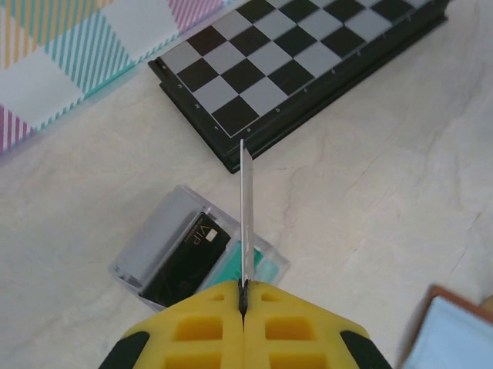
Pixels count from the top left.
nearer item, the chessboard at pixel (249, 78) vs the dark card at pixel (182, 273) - the dark card
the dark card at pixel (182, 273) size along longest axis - 0.083 metres
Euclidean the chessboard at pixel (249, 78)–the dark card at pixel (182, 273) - 0.228 metres
